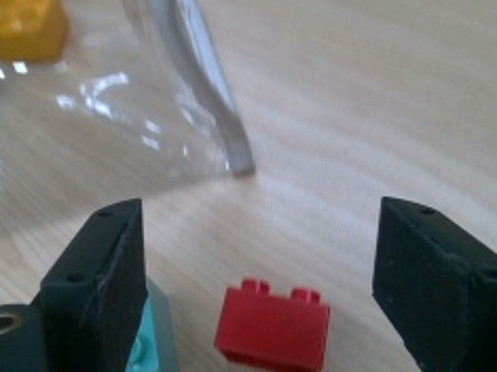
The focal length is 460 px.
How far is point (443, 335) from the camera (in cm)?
7.8
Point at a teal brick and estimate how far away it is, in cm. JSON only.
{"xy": [149, 341], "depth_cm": 13.9}
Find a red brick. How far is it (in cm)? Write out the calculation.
Position in the image: (271, 328)
Endpoints: (220, 315), (327, 338)
Span in pixels = √((327 - 220)² + (338 - 315)²) = 109 px
Actual span ≈ 3.2 cm
Distance from the camera = focal length · actual span / span in pixels = 460 · 3.2 / 109 = 13.5 cm
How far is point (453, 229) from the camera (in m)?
0.086
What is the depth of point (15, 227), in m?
0.198
